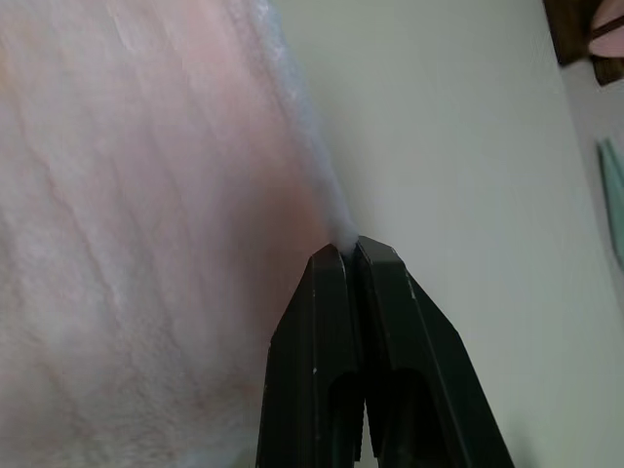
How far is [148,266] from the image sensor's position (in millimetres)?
86

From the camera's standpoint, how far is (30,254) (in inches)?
3.08

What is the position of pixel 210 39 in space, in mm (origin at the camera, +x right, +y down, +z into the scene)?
(-27, -55, 108)

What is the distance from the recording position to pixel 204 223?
0.096 m

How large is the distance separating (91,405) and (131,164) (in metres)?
0.054

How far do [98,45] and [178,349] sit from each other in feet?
0.260

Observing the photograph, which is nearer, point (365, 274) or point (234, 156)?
point (365, 274)

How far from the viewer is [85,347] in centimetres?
7.6

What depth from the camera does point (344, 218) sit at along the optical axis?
9.9 cm

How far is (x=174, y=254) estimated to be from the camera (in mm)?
90

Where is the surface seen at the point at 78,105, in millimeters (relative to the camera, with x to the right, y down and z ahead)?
(-55, -31, 92)

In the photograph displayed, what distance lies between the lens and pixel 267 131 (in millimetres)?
107

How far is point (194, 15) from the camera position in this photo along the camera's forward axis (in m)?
0.109

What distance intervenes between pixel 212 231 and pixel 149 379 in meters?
0.037

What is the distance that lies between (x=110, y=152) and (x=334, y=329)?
0.069 m

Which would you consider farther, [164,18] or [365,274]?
[164,18]

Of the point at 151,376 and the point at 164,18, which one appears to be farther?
the point at 164,18

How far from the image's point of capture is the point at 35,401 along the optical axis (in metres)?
0.072

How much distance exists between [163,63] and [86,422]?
3.51 inches

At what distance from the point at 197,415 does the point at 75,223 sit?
0.161 ft

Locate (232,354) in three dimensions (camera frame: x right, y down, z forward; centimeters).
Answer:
(-1.7, 2.8, 8.9)
